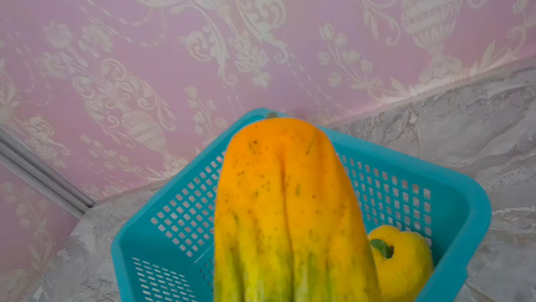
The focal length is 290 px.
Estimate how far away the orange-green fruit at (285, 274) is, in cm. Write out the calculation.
Actual size ≈ 4.0 cm
Opposite edges: (214, 275), (376, 273)
Size in pixels = √((376 - 214)² + (275 - 273)²) = 162 px
Distance from the camera = focal length · actual size / size in pixels = 290 · 4.0 / 162 = 7.2 cm
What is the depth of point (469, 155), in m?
0.355
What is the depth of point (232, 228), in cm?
7.5
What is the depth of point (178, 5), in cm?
43.5
